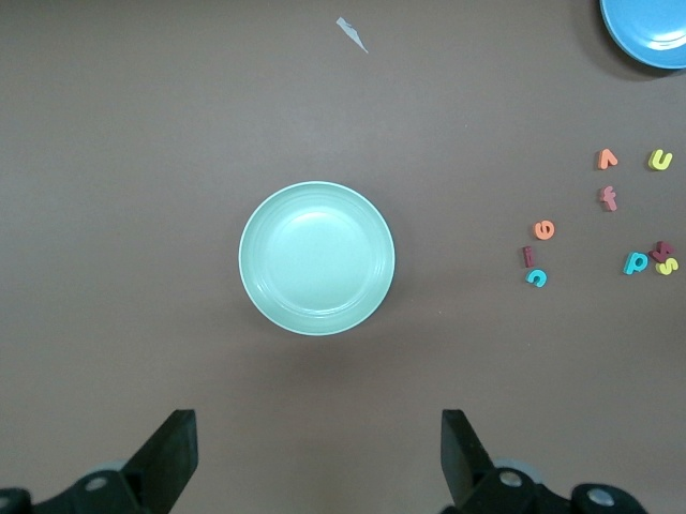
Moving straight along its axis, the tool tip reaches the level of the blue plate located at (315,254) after thirty-nine centimetres.
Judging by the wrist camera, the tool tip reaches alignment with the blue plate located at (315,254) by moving up.
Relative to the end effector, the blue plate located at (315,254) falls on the left.
